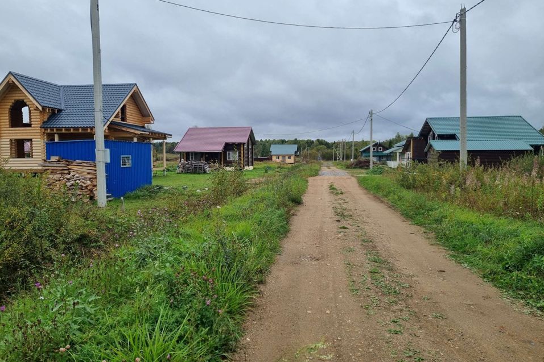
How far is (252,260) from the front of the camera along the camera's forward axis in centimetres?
475

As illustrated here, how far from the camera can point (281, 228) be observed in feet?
24.7

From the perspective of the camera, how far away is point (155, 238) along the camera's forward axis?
463 cm

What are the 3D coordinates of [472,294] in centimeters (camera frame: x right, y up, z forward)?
(257, -145, 433)

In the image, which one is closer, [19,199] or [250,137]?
[19,199]

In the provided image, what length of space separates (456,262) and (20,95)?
899 inches

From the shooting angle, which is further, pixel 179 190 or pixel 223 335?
pixel 179 190

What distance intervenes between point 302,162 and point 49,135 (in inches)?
1896

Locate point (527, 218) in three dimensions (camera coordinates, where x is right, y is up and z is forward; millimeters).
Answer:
(5379, -793, 7124)

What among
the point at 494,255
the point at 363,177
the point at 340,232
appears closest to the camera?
the point at 494,255

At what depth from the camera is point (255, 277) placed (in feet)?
14.8

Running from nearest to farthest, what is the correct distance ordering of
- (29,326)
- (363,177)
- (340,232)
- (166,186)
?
(29,326) < (340,232) < (166,186) < (363,177)

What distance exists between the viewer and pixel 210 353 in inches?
115

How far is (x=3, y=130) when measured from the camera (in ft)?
63.4

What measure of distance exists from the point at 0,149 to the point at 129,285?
21373mm

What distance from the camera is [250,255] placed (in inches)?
190

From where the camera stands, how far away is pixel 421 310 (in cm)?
389

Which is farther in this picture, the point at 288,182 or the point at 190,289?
the point at 288,182

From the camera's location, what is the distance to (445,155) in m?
33.9

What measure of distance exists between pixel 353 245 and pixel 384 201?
7002mm

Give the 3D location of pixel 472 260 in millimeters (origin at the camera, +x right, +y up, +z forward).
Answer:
(3260, -1299, 5511)

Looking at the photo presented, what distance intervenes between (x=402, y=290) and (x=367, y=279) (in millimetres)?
490

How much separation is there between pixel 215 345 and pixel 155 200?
11.1 meters
